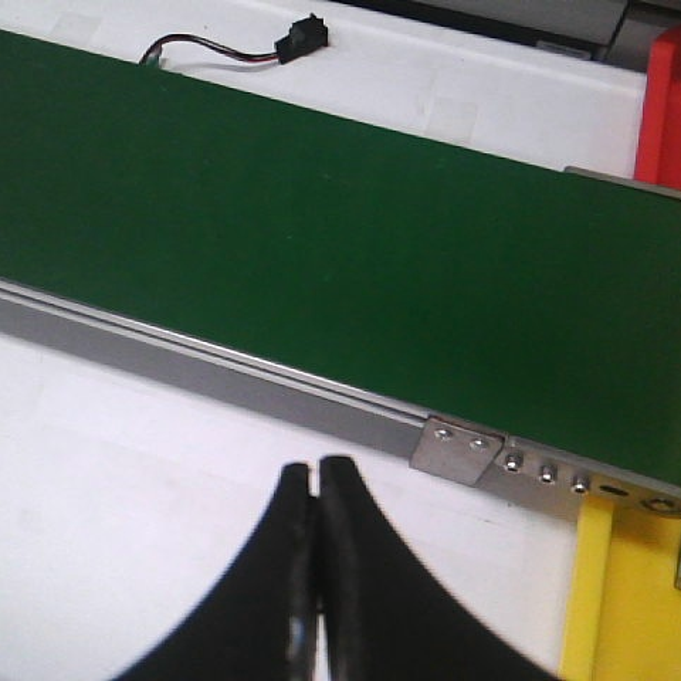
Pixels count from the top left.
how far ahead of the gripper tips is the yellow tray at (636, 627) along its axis 0.157 m forward.
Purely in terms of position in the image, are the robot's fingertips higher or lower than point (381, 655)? In the image, the robot's fingertips appear higher than point (381, 655).
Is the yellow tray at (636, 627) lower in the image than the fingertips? Yes.
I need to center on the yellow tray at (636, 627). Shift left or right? Right, judging by the image.
